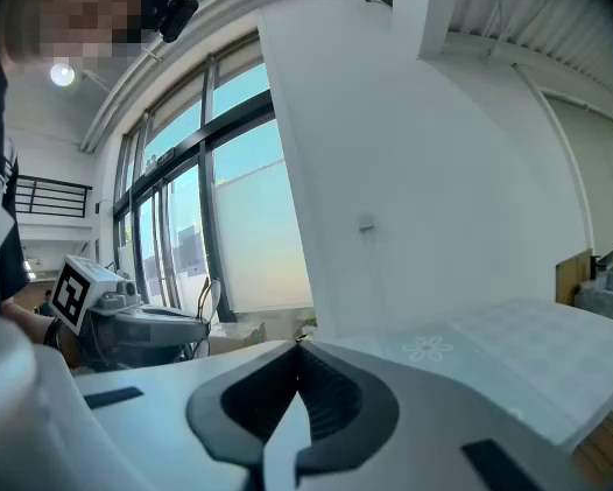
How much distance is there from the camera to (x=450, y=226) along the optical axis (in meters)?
0.786

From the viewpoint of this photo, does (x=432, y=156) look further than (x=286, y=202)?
No

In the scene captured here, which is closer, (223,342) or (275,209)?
(223,342)

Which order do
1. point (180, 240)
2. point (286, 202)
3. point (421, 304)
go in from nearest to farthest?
point (421, 304) < point (286, 202) < point (180, 240)

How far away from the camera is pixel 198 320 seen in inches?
6.80

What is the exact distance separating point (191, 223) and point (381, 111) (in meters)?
1.871

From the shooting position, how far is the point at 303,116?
3.313 feet

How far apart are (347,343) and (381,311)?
0.346 m

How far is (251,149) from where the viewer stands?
4.882 ft

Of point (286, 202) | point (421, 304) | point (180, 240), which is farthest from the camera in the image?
point (180, 240)

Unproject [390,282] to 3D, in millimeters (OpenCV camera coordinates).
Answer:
(444, 192, 863)

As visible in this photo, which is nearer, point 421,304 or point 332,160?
point 421,304

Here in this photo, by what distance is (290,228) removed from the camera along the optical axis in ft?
4.399

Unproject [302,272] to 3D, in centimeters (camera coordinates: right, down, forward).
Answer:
(-3.1, 20.2, 131.3)

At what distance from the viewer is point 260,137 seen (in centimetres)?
147.1

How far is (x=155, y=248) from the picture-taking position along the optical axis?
5.619ft

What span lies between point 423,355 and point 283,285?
3.549ft

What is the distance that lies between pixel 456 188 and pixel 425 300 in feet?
2.070

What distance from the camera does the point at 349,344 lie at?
611 millimetres

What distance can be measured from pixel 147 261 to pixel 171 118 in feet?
6.956

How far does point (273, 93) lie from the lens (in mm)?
1063

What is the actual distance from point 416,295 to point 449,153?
0.823m

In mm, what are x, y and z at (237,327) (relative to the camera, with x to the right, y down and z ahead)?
(-514, 601, 1174)
